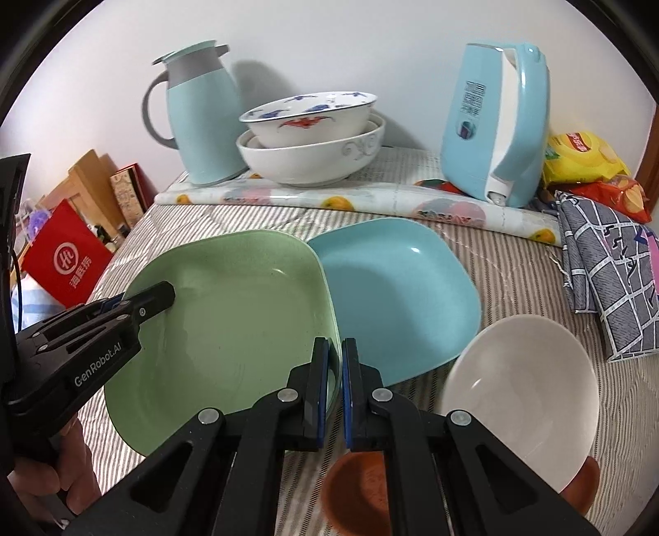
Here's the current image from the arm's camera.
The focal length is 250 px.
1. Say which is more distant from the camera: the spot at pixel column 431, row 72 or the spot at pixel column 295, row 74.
I think the spot at pixel column 295, row 74.
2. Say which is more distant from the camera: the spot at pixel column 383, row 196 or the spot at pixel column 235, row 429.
I think the spot at pixel column 383, row 196.
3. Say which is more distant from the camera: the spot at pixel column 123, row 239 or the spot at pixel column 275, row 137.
I think the spot at pixel column 123, row 239.
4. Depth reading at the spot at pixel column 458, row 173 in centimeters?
The depth is 26.9 cm.
